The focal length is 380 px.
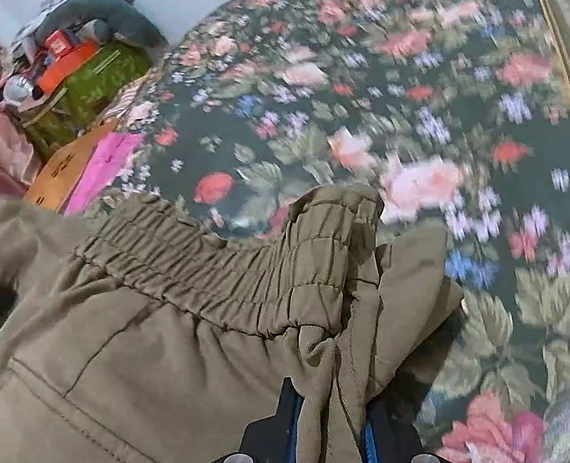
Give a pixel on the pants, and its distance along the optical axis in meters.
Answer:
[104, 360], 0.144 meters

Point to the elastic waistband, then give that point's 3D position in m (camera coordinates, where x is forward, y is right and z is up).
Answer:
(214, 268), at (0.175, -0.033, -0.016)

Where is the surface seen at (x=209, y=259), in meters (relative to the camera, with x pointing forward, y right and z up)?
(0.179, -0.036, -0.013)

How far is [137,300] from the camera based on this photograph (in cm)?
16.8

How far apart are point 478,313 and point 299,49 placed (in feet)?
1.181

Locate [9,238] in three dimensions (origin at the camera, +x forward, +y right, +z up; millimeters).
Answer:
(223, -201, 6)

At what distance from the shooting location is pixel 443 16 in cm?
34.9

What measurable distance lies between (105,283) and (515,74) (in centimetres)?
30.6

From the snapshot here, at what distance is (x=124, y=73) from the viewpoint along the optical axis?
150.6 centimetres

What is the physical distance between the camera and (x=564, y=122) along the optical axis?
0.171 meters

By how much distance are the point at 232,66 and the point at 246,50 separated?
0.035 metres

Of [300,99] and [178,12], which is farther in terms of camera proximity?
[178,12]

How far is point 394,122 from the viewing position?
10.21 inches

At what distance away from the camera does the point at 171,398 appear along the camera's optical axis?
0.132 metres

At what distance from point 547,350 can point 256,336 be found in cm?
11.0

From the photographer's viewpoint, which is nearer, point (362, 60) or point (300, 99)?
point (300, 99)

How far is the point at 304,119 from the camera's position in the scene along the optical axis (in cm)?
26.7

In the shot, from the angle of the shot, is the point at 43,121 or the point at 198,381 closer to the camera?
the point at 198,381

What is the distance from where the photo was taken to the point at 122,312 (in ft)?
0.535
